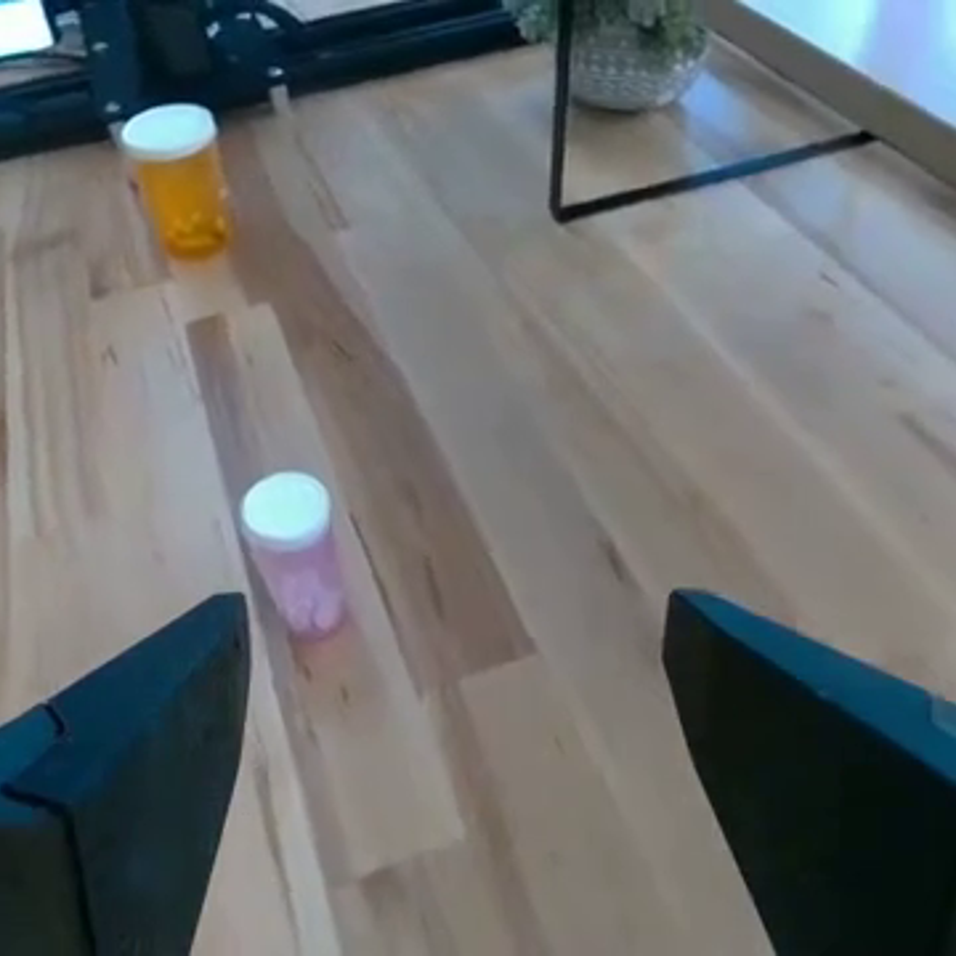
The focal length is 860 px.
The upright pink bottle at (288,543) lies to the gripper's left.
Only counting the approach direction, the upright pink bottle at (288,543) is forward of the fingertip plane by 0.138 m.
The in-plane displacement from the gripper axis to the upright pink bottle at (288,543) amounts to 0.041 m left and 0.052 m down.
